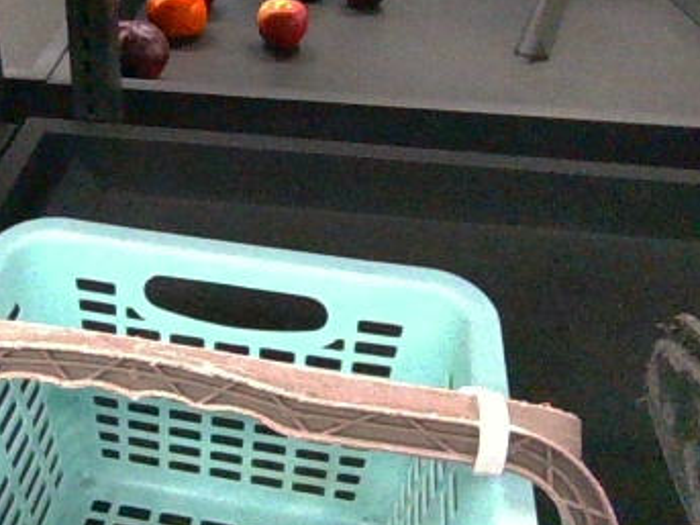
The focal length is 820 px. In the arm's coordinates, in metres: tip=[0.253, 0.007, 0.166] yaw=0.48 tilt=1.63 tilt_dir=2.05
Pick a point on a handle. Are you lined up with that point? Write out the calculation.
Handle: pixel (205, 383)
Spot straight below the gripper: below the picture
Gap right in the picture ~ -0.017 m
Gap up in the picture ~ 0.121 m
Picture right, in the arm's axes = (cos(yaw), sin(yaw)) = (cos(0.48), sin(0.48)) = (0.887, 0.462)
Picture up, in the arm's axes = (-sin(yaw), cos(yaw)) = (-0.462, 0.887)
Move = gap right * picture right + gap up * picture up = -0.017 * (0.887, 0.462) + 0.121 * (-0.462, 0.887) = (-0.071, 0.099) m
Goal = tip + move = (0.253, 0.007) + (-0.071, 0.099) = (0.182, 0.106) m
Distance to move = sqrt((-0.071)**2 + 0.099**2) = 0.122 m
Lined up (within 0.02 m)? 0.122 >= 0.02, so no
